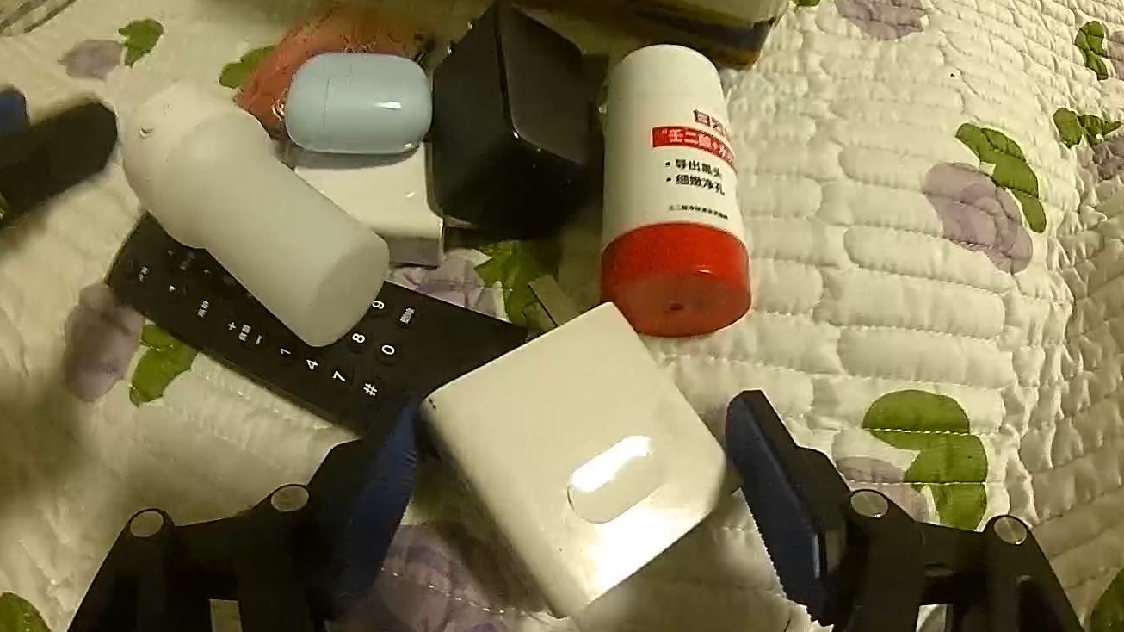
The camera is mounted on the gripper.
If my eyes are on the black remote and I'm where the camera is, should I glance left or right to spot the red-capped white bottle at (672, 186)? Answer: right
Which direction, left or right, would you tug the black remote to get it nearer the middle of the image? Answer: right
